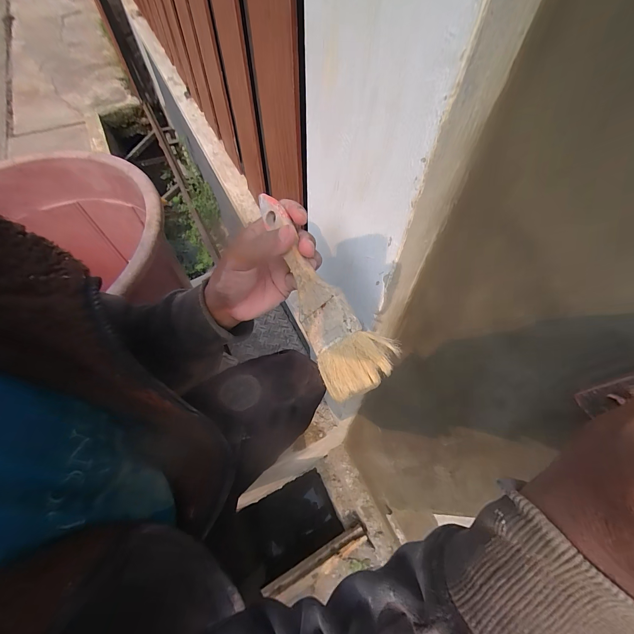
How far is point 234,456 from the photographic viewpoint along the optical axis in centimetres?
47.9

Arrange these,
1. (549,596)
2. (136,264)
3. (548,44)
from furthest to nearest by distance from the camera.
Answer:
(136,264) > (548,44) > (549,596)

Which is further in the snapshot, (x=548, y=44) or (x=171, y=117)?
(x=171, y=117)

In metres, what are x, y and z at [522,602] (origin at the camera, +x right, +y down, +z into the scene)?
(0.081, 0.113, 0.115)

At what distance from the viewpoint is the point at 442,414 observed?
32.8cm

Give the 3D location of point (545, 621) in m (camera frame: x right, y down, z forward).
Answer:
(0.087, 0.115, 0.110)

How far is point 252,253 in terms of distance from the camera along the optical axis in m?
0.260

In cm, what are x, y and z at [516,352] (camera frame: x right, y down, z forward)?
(14.1, 2.5, 21.0)

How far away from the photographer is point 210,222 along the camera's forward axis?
1579 mm

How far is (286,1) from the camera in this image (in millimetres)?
356

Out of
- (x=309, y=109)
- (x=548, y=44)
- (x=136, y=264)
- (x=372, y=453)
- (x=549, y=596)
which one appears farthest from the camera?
(x=372, y=453)

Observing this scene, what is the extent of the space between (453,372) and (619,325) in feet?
0.488

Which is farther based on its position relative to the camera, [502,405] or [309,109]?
[309,109]

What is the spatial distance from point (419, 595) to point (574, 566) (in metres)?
0.073

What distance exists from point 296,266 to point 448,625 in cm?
22.7

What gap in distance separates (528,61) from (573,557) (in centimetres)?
21.4

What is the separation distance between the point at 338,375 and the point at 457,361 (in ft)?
0.407

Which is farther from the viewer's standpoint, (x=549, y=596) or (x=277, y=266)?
(x=277, y=266)

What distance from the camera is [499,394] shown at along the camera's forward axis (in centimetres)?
24.5

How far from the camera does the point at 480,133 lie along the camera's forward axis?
173mm

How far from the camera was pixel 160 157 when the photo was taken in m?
1.869

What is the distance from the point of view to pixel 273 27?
0.430 meters

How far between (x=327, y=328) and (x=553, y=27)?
195 mm
